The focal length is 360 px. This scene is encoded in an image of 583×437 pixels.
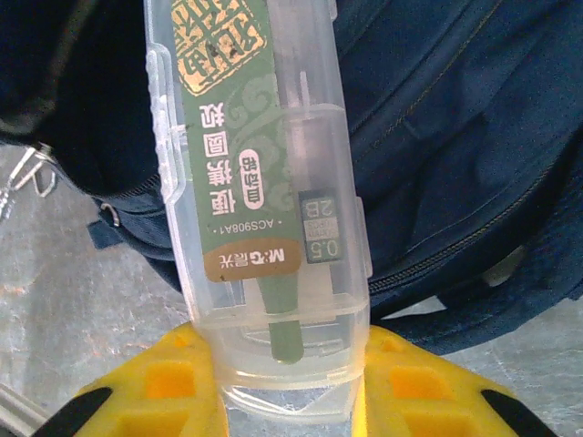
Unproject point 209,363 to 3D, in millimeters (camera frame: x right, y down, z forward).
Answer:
(-18, 30, 73)

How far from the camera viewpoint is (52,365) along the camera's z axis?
391mm

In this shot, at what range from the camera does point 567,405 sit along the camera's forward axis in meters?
0.166

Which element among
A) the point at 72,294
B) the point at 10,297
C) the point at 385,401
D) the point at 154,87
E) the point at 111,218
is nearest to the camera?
the point at 385,401

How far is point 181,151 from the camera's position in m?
0.080

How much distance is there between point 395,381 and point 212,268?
0.044 m

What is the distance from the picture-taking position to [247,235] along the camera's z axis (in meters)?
0.076

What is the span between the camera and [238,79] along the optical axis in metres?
0.075

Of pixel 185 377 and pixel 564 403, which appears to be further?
pixel 564 403

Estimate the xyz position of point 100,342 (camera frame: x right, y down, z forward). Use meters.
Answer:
(-0.192, 0.126, 0.348)

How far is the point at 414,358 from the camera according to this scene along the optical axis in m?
0.074

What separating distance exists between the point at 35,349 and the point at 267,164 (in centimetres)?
47.6

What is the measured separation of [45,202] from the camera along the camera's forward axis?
0.411 meters

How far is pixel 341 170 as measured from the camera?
0.261 feet

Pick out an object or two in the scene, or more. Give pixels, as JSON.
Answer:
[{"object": "clear plastic lead case", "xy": [265, 209]}]

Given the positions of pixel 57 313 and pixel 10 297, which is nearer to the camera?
pixel 57 313

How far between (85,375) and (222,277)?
375 mm
